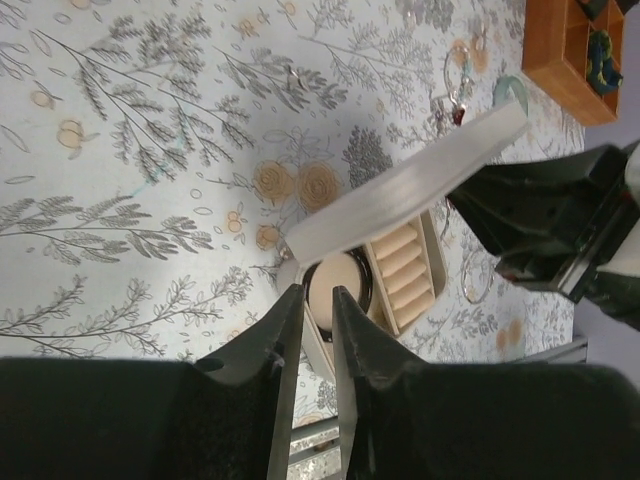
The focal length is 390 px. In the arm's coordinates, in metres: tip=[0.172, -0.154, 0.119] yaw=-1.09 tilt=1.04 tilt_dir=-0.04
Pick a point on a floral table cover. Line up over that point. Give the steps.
Floral table cover: at (174, 130)
Where the gripper would land: (195, 271)
Gap right in the image ≈ -0.012 m
Gap up in the image ≈ 0.083 m
Image right, in the arm's axes = (cos(yaw), sin(yaw)) = (cos(-1.09), sin(-1.09)) = (0.462, -0.887)
Image up, in the arm's axes = (-sin(yaw), cos(yaw)) = (0.887, 0.462)
Move = gap right × image right + gap up × image up = -0.012 × (0.462, -0.887) + 0.083 × (0.887, 0.462) = (0.068, 0.049) m
Target = tip + move = (0.172, -0.154) + (0.068, 0.049) = (0.240, -0.105) m
Distance to move = √(0.068² + 0.049²) = 0.084 m
Lined up already (within 0.02 m)? 0.084 ≥ 0.02, so no
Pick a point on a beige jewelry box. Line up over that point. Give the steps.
Beige jewelry box: at (398, 197)
Where the gripper would land: (195, 271)
Gap right in the image ≈ 0.048 m
Gap up in the image ≈ 0.039 m
Image right, in the arm's axes = (cos(yaw), sin(yaw)) = (cos(-1.09), sin(-1.09)) = (0.462, -0.887)
Image up, in the arm's axes = (-sin(yaw), cos(yaw)) = (0.887, 0.462)
Move = gap right × image right + gap up × image up = 0.048 × (0.462, -0.887) + 0.039 × (0.887, 0.462) = (0.057, -0.025) m
Target = tip + move = (0.172, -0.154) + (0.057, -0.025) = (0.229, -0.179) m
Distance to move = √(0.057² + (-0.025)²) = 0.062 m
Lined up already (within 0.02 m)? 0.062 ≥ 0.02, so no
